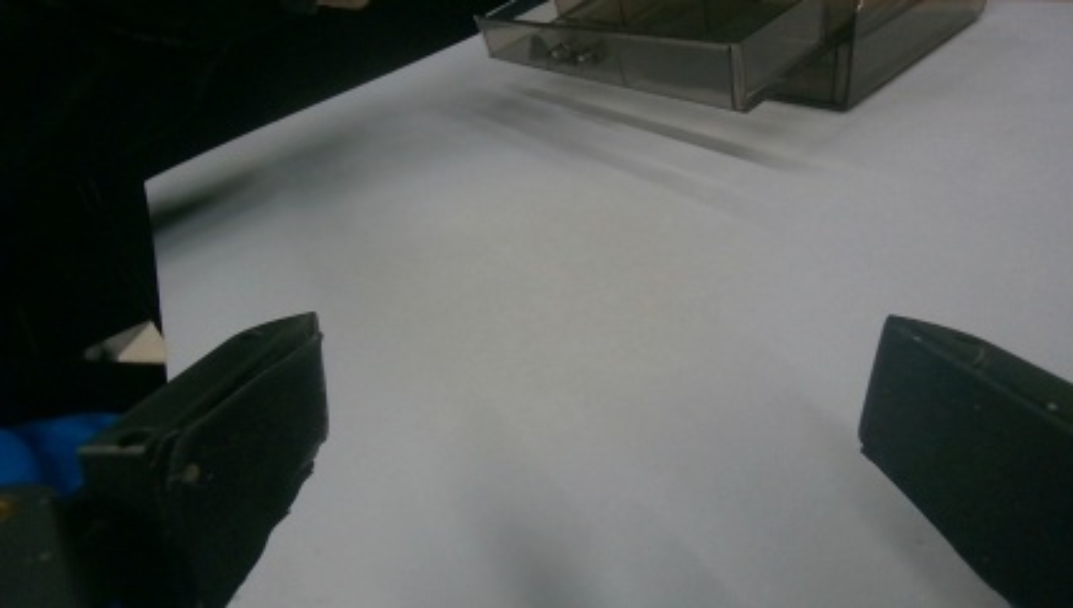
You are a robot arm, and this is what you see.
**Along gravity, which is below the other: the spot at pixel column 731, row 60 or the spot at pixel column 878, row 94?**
the spot at pixel column 878, row 94

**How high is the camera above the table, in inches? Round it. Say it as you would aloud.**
six inches

